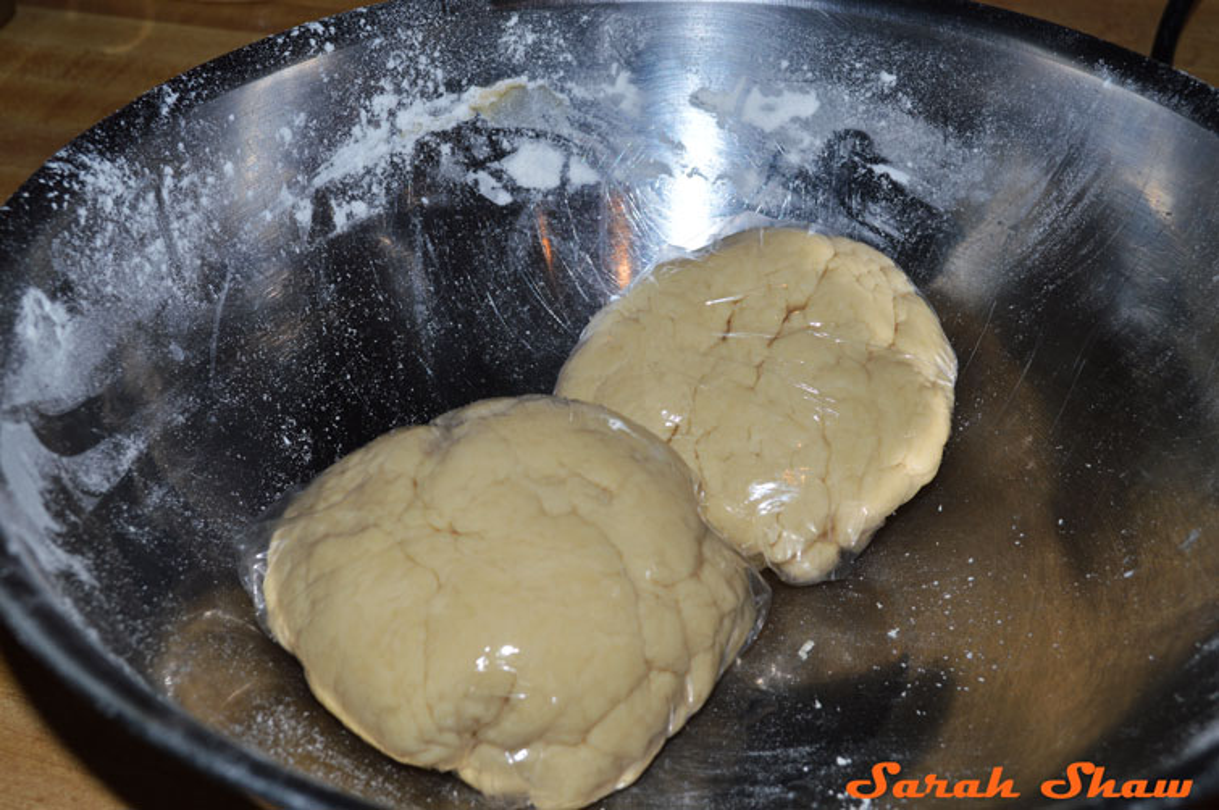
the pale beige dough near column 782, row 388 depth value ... 0.540 m
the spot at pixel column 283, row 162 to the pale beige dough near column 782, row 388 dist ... 0.190 m
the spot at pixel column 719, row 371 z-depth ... 0.546 m
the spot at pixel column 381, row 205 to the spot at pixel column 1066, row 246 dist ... 0.245 m
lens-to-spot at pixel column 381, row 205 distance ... 0.574 m
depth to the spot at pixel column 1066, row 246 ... 0.556 m
